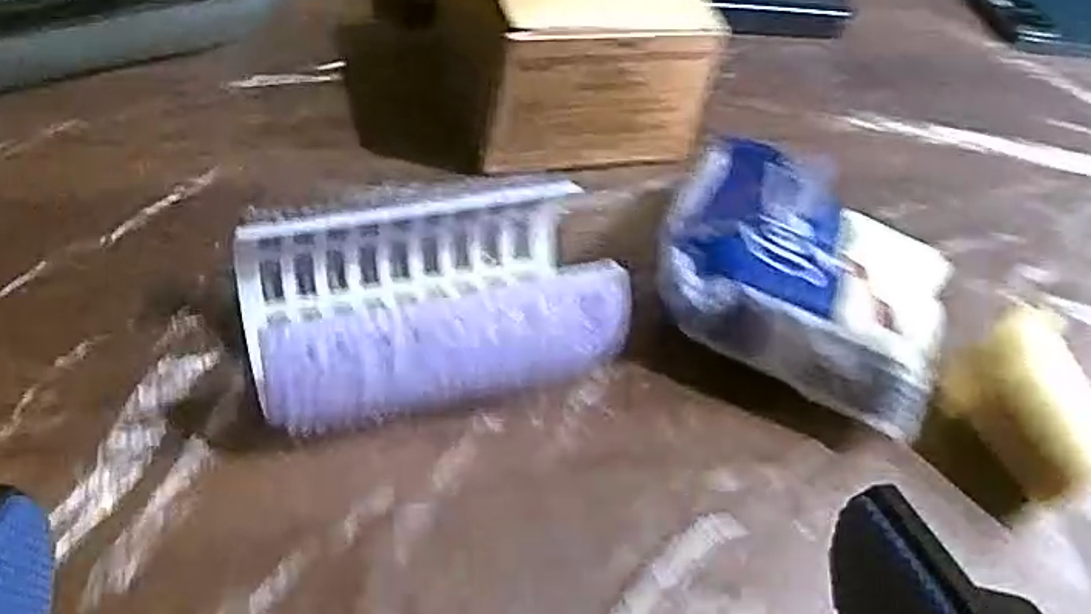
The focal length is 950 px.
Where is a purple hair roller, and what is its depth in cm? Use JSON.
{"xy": [432, 310], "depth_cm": 17.3}
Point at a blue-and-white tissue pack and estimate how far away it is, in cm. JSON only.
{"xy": [802, 287], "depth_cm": 18.7}
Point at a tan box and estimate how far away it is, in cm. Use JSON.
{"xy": [578, 25], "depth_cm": 21.4}
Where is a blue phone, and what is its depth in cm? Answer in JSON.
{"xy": [1056, 2], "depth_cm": 35.7}
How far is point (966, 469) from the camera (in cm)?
19.7
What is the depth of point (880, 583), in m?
0.088
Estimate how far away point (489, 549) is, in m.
0.176
